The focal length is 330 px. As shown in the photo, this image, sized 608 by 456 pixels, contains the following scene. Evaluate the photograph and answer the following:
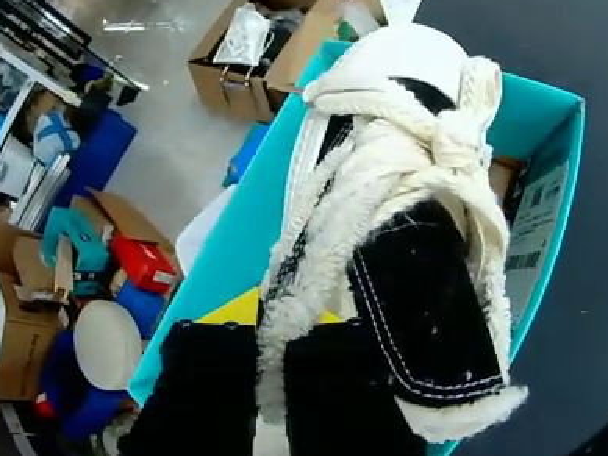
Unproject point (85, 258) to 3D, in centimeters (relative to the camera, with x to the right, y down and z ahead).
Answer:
(-85.2, 15.6, 110.0)

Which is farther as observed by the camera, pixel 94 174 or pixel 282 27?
pixel 94 174

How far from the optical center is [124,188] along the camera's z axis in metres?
1.68

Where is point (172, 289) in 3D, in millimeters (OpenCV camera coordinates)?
(-515, 262, 1239)

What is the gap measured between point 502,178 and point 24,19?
2341 mm

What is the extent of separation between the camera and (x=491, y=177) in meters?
0.30

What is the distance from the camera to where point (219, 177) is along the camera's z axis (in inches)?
56.78

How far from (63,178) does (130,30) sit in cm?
168.6

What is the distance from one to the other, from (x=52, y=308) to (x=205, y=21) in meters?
2.00

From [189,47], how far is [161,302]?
1603 mm

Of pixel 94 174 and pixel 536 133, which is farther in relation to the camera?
pixel 94 174

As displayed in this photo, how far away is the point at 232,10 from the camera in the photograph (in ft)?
3.88

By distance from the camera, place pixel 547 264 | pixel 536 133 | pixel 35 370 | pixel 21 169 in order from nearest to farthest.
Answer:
pixel 547 264
pixel 536 133
pixel 35 370
pixel 21 169

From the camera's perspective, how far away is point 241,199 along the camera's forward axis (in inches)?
9.67

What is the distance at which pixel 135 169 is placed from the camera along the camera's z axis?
1.69m

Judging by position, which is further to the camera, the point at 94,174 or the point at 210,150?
the point at 94,174

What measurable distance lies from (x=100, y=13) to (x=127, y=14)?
84.8cm

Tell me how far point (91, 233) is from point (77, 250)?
134 millimetres

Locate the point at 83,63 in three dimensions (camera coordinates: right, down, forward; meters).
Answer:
(-1.621, -1.160, 1.807)

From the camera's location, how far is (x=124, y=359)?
89.7 cm

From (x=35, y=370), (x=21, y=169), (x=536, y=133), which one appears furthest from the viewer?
(x=21, y=169)

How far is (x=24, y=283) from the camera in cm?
104.1

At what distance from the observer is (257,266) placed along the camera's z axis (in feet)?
0.96
